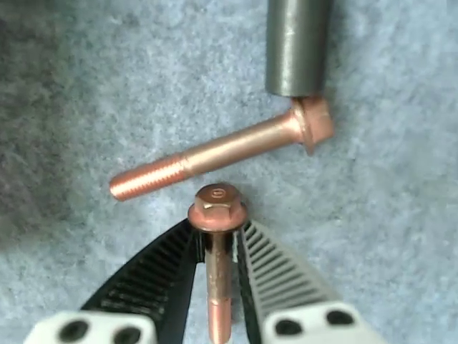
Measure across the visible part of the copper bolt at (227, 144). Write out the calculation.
True size ~ 6.5 cm
Edges: (137, 167), (330, 119)
Size in pixels = sqrt((330 - 137)**2 + (167 - 119)**2) = 199 px
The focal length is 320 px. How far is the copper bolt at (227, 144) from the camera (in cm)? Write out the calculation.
Distance from the camera = focal length * true size / size in pixels = 320 * 6.5 / 199 = 10.5 cm
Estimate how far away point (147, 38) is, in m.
0.10
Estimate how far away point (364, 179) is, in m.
0.12
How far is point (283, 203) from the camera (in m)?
0.12
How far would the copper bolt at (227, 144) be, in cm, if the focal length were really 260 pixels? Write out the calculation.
Distance from the camera = focal length * true size / size in pixels = 260 * 6.5 / 199 = 8.5 cm
